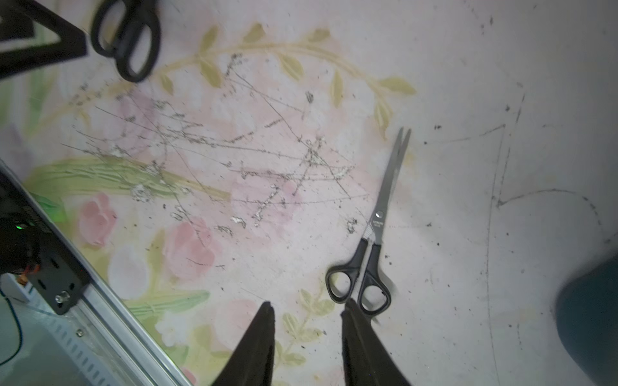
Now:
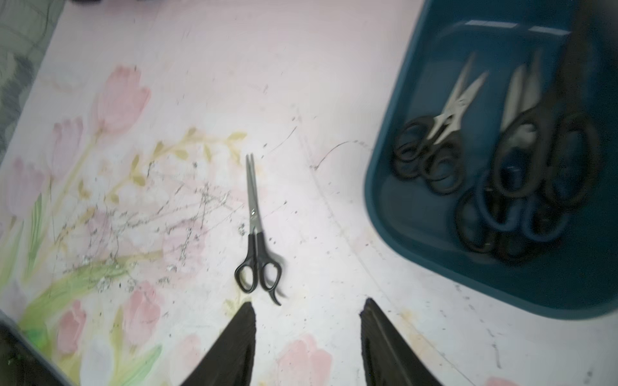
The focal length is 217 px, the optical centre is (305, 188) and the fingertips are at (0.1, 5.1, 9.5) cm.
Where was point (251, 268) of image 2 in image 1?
[350, 278]
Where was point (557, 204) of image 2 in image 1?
out of view
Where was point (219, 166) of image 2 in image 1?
[348, 121]
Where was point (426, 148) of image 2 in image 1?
out of view
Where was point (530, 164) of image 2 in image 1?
out of view
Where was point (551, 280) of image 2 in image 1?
out of view
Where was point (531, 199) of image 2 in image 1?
out of view
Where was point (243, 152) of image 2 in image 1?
[396, 119]
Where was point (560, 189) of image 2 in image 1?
out of view
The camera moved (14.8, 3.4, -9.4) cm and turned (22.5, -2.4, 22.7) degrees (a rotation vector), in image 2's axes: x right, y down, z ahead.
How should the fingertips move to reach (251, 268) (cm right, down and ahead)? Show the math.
Match in image 1: (350, 278)
Lens distortion: small
With the camera's turn undone = (350, 278) rotated by (-22.5, 2.4, -22.7) degrees = (434, 367)
Parallax in x = 434 − 251 = 183 px
Pixels from centre = 434 − 305 = 129 px
Depth = (focal length × move right − pixels from centre × move ahead) ÷ parallax = (217 × 14.8 − 129 × (-9.4)) ÷ 183 = (3211.6 − (-1212.6)) ÷ 183 = 4424.2 ÷ 183 = 24.2 cm
Right of the camera ≈ -6.1 cm
Down from the camera ≈ 8.4 cm
Offset = (right, down, depth) − fingertips = (-6.1, 8.4, 24.2) − (0.1, 5.1, 9.5) = (-6.2, 3.3, 14.7) cm
Between the fingers? no
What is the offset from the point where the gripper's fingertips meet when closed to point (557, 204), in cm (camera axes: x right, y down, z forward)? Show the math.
Match in image 1: out of view, so can't triangulate
Depth ≈ 16.4 cm
Right of the camera = (x − centre x) × depth ÷ focal length = (557 − 305) × 16.4 ÷ 217 = 19.0 cm
Down from the camera = (y − centre y) × depth ÷ focal length = (204 − 188) × 16.4 ÷ 217 = 1.2 cm
Offset = (right, down, depth) − fingertips = (19.0, 1.2, 16.4) − (0.1, 5.1, 9.5) = (18.9, -3.9, 6.9) cm
Between the fingers? no
